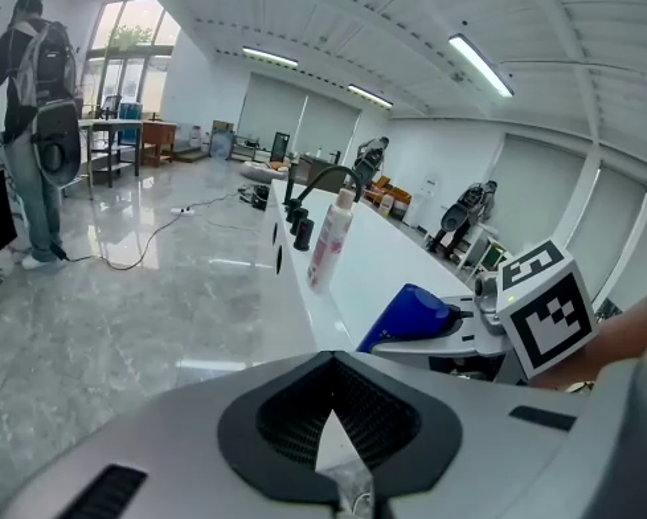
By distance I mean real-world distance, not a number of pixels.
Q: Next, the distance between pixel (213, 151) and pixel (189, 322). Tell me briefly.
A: Pixel (213, 151) and pixel (189, 322) sit about 5.342 m from each other.
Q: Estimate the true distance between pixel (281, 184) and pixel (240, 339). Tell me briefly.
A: Pixel (281, 184) and pixel (240, 339) sit about 0.981 m from each other.
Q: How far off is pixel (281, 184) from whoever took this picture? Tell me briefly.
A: Looking through the camera, pixel (281, 184) is about 1.284 m away.
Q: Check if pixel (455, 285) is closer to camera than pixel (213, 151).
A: yes
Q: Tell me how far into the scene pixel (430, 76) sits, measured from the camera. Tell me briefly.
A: Looking through the camera, pixel (430, 76) is about 2.435 m away.
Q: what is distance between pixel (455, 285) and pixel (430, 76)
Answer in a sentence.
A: A string stretched from pixel (455, 285) to pixel (430, 76) would measure 3.954 m.
